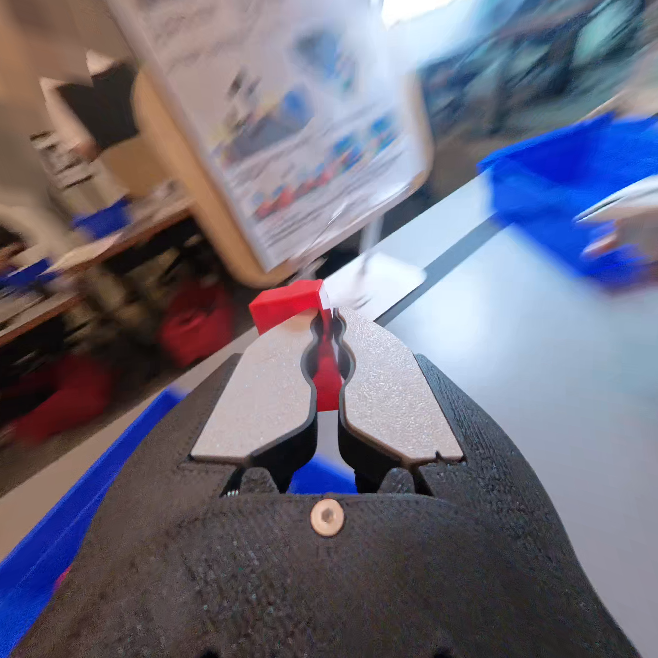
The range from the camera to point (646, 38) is 2.964 m.
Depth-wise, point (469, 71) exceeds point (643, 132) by 2.582 m.
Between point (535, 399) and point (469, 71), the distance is 4.184 m.
